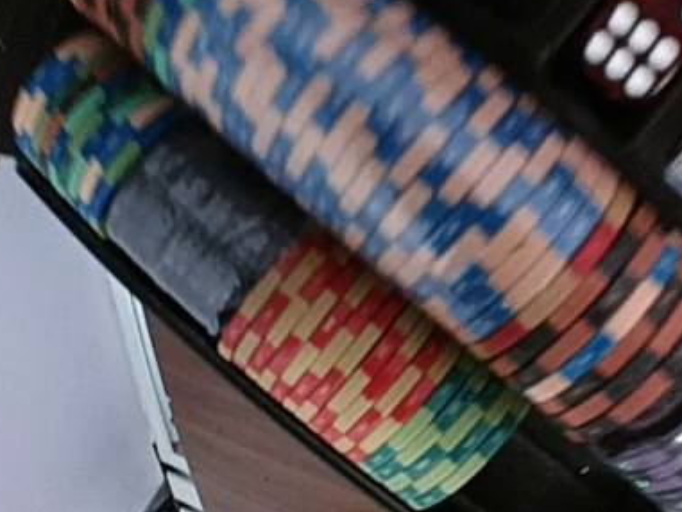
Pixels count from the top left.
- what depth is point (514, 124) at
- 8.5 cm
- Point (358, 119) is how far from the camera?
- 8.4 cm
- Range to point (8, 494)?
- 23.4 cm
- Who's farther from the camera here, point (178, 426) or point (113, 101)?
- Point (178, 426)
